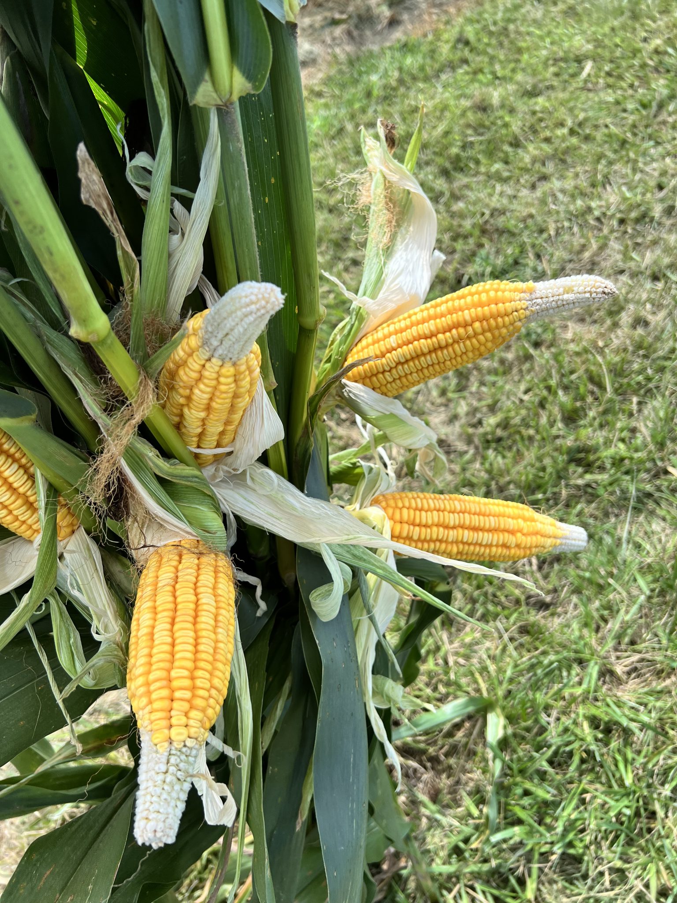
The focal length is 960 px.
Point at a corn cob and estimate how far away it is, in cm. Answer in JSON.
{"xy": [176, 674], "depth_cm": 53.9}
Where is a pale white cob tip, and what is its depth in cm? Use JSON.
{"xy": [161, 791], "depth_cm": 51.8}
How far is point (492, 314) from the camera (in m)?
0.70
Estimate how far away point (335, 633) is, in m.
0.67
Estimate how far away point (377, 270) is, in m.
0.78
